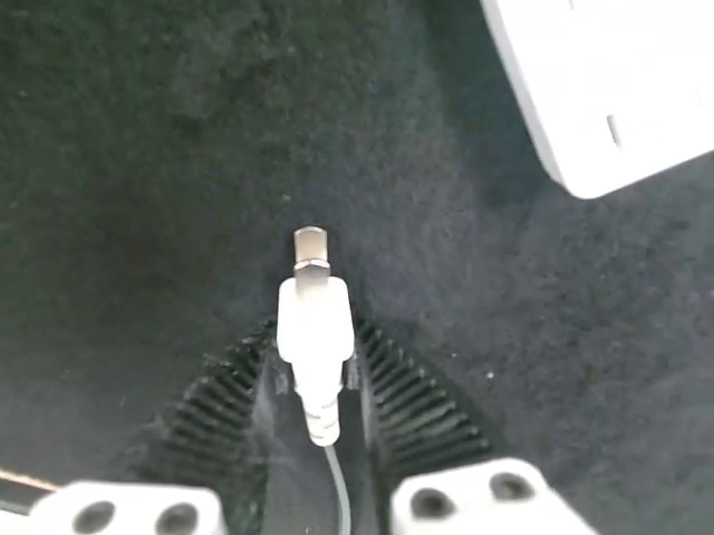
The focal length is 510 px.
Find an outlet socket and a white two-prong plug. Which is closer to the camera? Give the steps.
Outlet socket: at (602, 90), depth ≈ 7.7 cm
White two-prong plug: at (315, 318), depth ≈ 10.6 cm
Comparison: 7.7 < 10.6
Closer to the camera: outlet socket
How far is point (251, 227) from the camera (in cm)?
11.0
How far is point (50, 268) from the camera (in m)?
0.12
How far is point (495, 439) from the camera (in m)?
0.09
